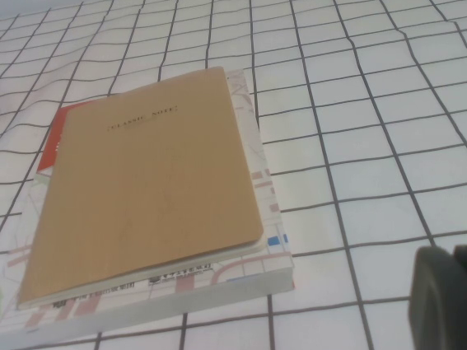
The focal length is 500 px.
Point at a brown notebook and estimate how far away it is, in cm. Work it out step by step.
Location: (151, 191)
Edges: (43, 207), (244, 156)
Span in pixels = √((244 − 43)² + (207 − 156)²) = 207 px
Actual span ≈ 14.0 cm
Depth = focal length × actual span ÷ span in pixels = 500 × 14.0 ÷ 207 = 33.8 cm
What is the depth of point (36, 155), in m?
0.427
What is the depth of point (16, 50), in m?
0.629
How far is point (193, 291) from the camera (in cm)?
26.7
